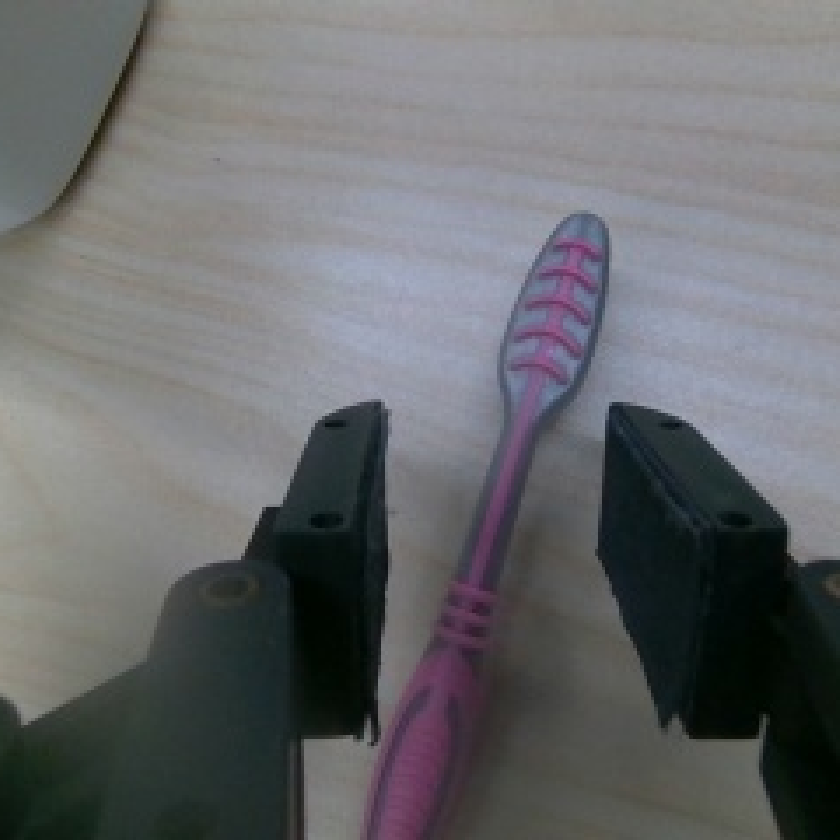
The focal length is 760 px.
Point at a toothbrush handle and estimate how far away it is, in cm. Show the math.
Position in the image: (428, 743)
Endpoints: (401, 705), (469, 732)
Span in the image = sqrt((469 - 401)^2 + (732 - 705)^2) = 73 px
Real span ≈ 1.1 cm
Distance = focal length * real span / span in the image = 760 * 1.1 / 73 = 11.5 cm
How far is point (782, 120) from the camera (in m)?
0.125
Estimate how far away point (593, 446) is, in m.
0.125
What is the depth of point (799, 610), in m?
0.067
